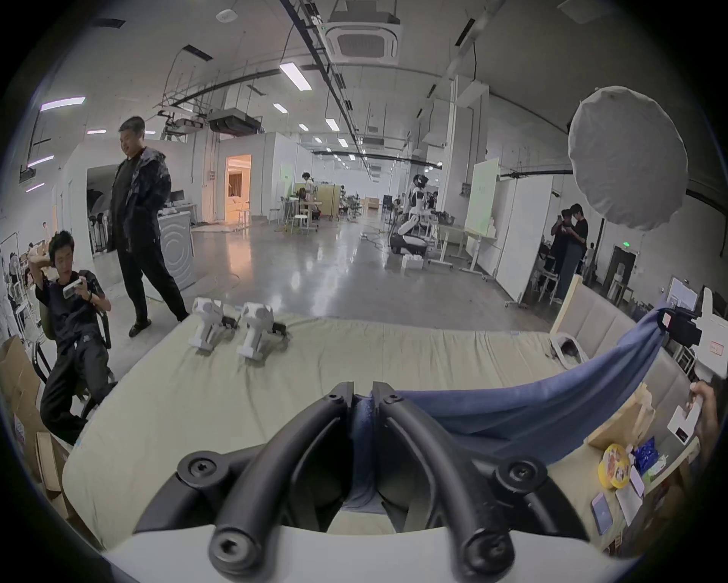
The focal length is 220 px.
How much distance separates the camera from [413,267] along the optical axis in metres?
3.40

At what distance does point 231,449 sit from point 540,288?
14.793 ft

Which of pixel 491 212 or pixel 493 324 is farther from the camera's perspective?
pixel 491 212

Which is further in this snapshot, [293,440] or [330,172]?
[330,172]

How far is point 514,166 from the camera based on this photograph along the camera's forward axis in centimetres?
489.3

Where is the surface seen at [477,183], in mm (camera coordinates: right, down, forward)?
(2244, -2146, 3507)

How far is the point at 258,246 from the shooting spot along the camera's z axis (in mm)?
3686

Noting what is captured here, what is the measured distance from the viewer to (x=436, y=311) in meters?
2.17

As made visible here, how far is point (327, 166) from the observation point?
6072 mm

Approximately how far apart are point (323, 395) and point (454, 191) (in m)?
5.82

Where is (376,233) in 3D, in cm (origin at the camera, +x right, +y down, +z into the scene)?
(32.1, -150.4, 538.7)

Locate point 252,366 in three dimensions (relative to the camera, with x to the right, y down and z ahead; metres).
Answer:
(-0.364, 0.243, 0.621)

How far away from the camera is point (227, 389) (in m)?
0.52

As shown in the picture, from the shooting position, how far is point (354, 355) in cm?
74.5

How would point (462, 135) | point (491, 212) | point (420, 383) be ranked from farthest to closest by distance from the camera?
point (462, 135) > point (491, 212) > point (420, 383)

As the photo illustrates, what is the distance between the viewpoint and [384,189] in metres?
6.27

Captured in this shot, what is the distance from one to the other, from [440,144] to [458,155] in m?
1.31

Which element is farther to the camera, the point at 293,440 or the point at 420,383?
the point at 420,383

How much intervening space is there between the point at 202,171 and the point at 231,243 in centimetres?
365.1

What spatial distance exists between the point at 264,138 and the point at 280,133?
28.59 inches

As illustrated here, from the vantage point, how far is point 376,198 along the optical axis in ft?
20.43

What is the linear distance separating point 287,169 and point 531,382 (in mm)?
7661

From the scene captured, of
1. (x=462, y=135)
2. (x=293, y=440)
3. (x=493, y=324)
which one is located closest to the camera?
(x=293, y=440)
